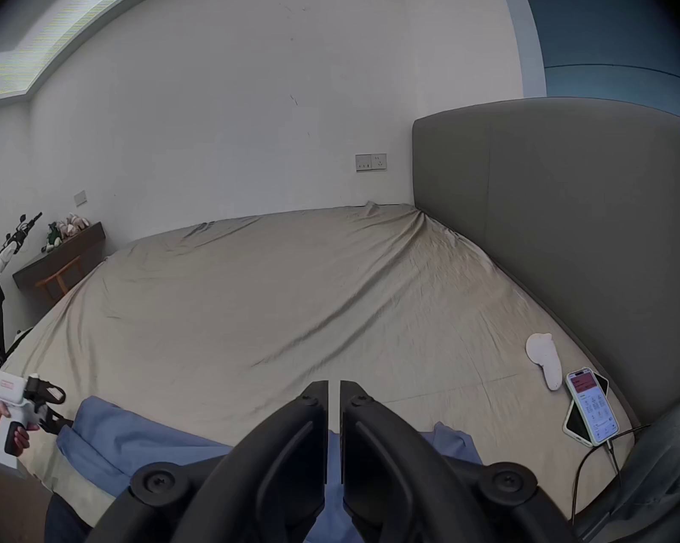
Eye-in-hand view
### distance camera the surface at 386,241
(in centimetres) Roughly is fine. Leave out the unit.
86

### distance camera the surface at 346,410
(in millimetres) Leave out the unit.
80

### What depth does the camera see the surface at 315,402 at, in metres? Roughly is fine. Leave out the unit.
0.08

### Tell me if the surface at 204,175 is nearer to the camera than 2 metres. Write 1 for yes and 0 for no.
1

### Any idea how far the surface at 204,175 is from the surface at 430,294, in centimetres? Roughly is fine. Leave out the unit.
137

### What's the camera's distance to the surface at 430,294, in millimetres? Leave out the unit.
560

